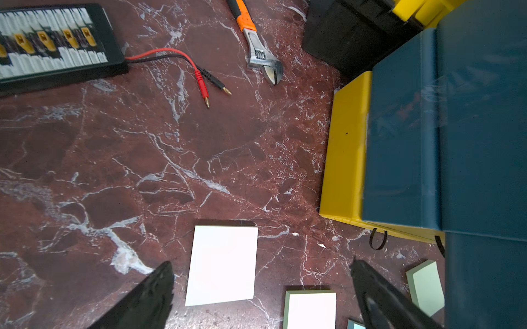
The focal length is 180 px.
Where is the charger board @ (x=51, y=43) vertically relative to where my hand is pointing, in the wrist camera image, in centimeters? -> 10.6 cm up
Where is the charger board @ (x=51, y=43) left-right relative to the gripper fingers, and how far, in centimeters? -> 20.5 cm left
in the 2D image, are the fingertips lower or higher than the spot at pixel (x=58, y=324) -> higher
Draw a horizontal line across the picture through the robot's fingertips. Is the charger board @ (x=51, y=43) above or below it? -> above
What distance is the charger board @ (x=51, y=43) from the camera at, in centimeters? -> 17.9 cm
